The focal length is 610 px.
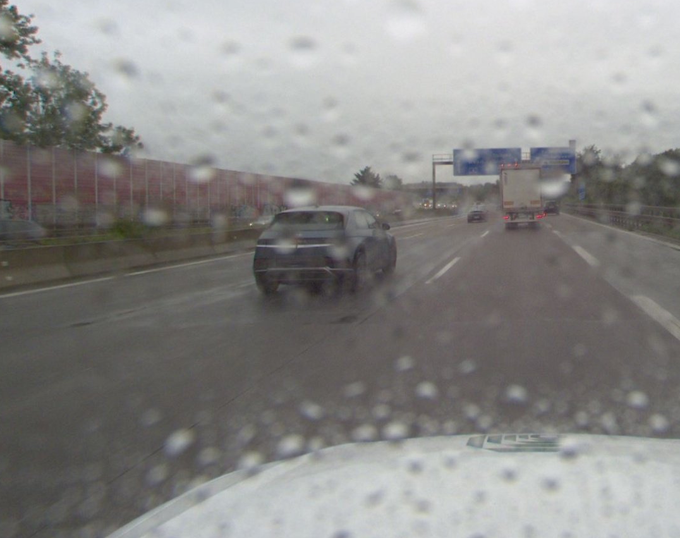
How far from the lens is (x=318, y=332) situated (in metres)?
8.08

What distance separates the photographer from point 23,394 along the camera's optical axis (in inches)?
249

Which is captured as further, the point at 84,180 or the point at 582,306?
the point at 84,180

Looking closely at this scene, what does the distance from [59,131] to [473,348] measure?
44972mm

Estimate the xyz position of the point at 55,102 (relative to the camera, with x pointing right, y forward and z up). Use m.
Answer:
(-18.46, 48.19, 11.56)

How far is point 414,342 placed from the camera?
7.07m

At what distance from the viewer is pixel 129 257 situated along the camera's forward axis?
19312 mm

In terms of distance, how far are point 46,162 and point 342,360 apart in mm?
44303

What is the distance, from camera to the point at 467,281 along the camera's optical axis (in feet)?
40.6

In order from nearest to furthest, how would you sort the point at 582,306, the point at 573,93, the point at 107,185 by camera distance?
1. the point at 582,306
2. the point at 107,185
3. the point at 573,93

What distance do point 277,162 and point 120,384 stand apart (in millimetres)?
4563

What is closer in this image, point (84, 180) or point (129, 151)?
point (84, 180)

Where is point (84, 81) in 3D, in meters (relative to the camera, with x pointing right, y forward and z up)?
(-17.14, 49.16, 13.43)

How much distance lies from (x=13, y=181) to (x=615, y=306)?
42.6m

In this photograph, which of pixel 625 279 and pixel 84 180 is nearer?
pixel 625 279

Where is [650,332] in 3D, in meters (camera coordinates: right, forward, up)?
(3.62, 6.60, -0.78)

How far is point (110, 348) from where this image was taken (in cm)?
807

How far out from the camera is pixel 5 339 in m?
9.05

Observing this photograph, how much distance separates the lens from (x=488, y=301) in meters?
9.69

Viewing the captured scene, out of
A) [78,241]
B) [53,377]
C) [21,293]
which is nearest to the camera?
[53,377]

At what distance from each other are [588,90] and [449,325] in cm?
7385

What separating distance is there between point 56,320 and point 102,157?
143ft

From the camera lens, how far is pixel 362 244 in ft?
39.5
